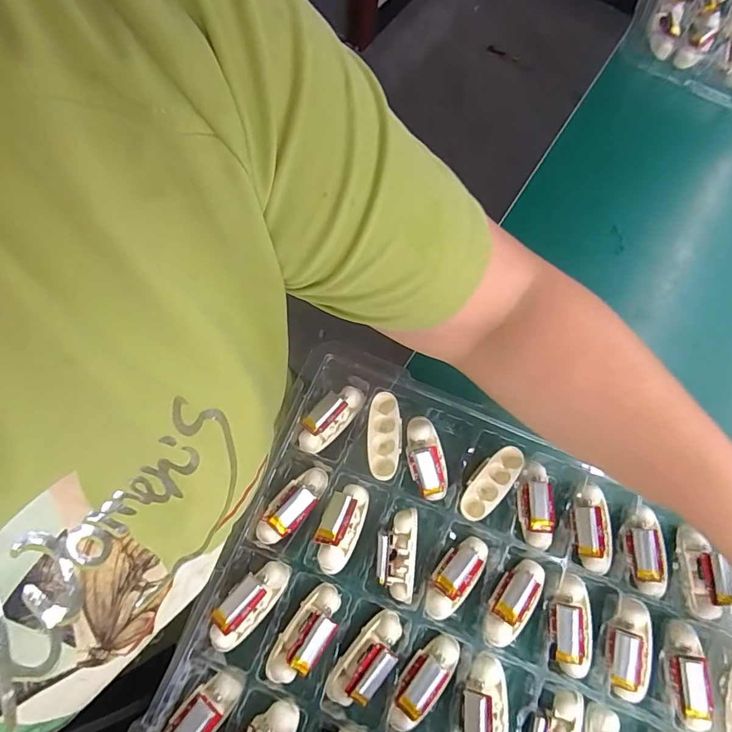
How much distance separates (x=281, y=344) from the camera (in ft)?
0.802

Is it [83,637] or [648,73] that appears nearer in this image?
[83,637]

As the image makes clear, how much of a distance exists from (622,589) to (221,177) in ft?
1.191

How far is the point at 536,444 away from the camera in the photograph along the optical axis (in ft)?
1.175

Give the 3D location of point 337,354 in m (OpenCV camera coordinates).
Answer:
(-0.022, -0.009, 0.367)

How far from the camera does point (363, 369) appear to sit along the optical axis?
366 millimetres

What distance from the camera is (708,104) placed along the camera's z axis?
0.531 m

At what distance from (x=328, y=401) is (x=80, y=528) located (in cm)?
18.3

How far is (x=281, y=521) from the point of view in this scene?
326mm

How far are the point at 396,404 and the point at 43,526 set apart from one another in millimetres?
233

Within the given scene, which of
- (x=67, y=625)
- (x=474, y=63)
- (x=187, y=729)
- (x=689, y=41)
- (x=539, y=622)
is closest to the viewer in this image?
(x=67, y=625)

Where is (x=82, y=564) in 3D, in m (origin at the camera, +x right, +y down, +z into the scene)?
(-0.135, 0.095, 0.222)

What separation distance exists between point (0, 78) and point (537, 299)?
0.808ft

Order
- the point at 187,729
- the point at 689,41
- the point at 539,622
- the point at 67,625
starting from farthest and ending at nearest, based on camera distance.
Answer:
1. the point at 689,41
2. the point at 539,622
3. the point at 187,729
4. the point at 67,625

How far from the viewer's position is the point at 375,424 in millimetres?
361

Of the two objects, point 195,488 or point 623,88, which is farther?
point 623,88

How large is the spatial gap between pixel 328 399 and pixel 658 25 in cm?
58.1

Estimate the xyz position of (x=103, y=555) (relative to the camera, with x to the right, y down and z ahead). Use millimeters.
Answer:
(-129, 93, 229)

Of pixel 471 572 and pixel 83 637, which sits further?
pixel 471 572

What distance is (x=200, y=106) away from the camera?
0.139 m

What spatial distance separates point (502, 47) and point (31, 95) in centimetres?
169.6

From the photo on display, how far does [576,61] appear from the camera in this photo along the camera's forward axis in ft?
4.623

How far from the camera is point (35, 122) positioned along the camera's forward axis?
127mm
